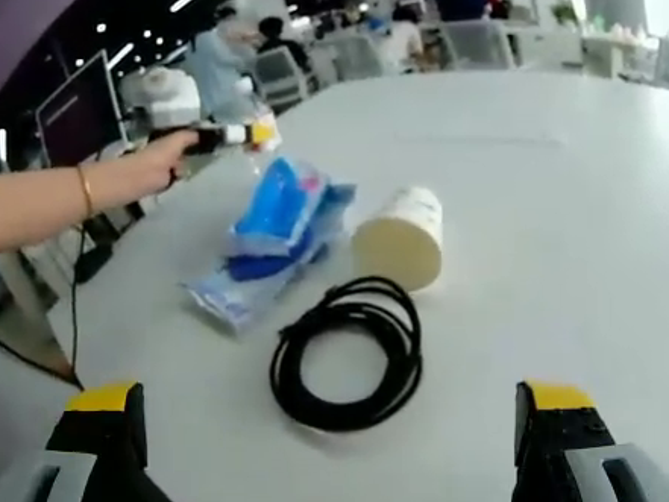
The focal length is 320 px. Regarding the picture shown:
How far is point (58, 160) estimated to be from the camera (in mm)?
599

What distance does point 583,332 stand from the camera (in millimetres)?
175

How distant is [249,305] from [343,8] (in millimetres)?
3595

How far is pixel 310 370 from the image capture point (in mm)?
225

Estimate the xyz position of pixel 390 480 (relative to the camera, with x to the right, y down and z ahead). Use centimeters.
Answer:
(3.3, 13.2, 14.9)

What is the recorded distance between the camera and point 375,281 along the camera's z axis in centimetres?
22.7

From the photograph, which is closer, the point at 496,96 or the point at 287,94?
the point at 496,96

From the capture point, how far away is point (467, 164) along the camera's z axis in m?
0.392

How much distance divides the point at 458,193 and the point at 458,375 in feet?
0.737

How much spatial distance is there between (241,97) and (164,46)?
217.39 inches

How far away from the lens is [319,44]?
8.733ft

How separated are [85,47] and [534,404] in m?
5.787

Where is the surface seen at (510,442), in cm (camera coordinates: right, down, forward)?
(10.3, 11.2, 14.3)

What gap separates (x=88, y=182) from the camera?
0.846ft

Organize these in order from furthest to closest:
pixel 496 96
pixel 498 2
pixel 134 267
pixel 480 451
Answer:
pixel 498 2 → pixel 496 96 → pixel 134 267 → pixel 480 451

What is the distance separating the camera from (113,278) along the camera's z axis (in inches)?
16.93

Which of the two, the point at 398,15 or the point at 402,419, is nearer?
the point at 402,419

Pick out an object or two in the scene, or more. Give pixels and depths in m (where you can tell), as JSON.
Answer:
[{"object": "dark monitor", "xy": [75, 114], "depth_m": 0.537}, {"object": "coiled black cable", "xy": [346, 352]}, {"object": "cream paper cup", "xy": [401, 237], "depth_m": 0.231}, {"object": "blue plastic packet", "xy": [269, 231], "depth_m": 0.333}]
